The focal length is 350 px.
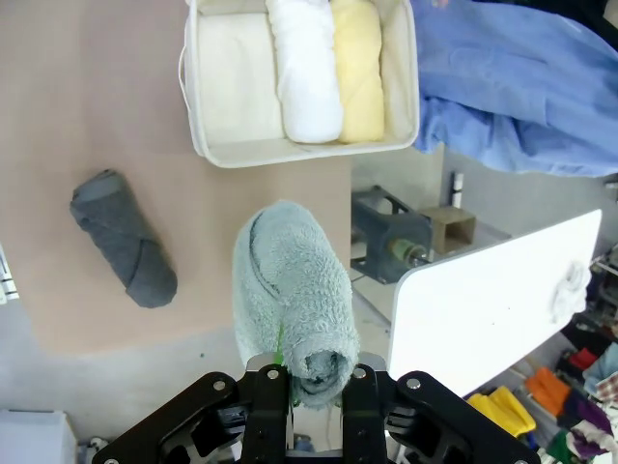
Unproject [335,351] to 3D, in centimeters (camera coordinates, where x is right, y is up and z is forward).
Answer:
(0.8, -3.5, 10.8)

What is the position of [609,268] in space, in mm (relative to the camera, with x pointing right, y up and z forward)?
(3492, -322, 3006)

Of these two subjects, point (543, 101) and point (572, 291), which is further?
point (572, 291)

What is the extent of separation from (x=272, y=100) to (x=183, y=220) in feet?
0.740

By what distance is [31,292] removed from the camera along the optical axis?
440 mm

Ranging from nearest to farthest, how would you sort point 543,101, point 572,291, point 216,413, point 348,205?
point 216,413 → point 543,101 → point 348,205 → point 572,291

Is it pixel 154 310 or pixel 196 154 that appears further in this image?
pixel 154 310

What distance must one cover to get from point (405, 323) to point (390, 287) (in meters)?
1.220

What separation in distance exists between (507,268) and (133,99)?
1005 millimetres

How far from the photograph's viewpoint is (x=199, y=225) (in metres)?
0.523

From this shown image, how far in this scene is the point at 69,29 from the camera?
338 mm

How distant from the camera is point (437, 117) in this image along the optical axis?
553mm

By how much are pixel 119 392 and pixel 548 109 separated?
199.6 cm

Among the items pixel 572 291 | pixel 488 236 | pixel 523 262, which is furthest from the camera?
pixel 488 236

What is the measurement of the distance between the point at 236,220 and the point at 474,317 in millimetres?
758

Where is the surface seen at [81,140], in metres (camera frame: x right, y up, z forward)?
(-0.321, 0.140, 0.407)

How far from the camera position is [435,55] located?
1.561 ft

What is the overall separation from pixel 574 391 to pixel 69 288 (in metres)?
3.511

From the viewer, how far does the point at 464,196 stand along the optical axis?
78.44 inches

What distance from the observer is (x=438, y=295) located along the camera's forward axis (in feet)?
2.703

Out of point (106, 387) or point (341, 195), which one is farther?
point (106, 387)

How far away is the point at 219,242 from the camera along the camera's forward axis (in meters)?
0.546

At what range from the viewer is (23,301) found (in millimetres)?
436
